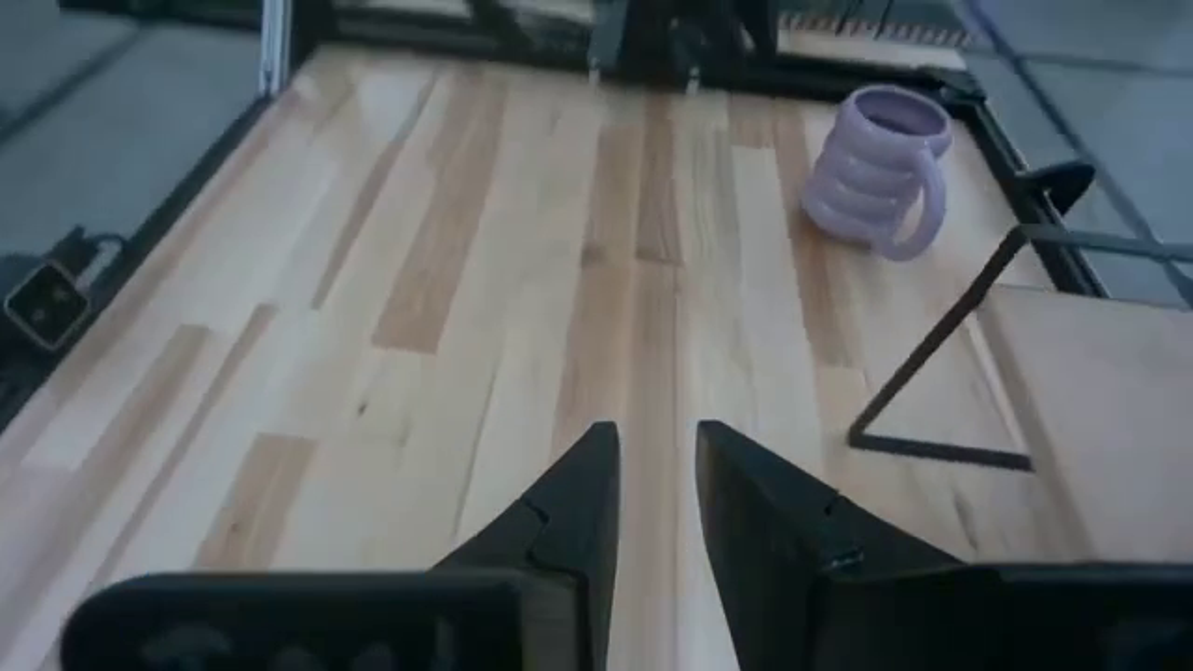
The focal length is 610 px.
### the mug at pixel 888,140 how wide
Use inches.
3.9 inches

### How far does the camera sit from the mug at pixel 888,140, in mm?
442 millimeters

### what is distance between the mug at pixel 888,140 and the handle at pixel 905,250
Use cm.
8.3 centimeters

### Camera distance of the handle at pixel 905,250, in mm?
463 millimeters

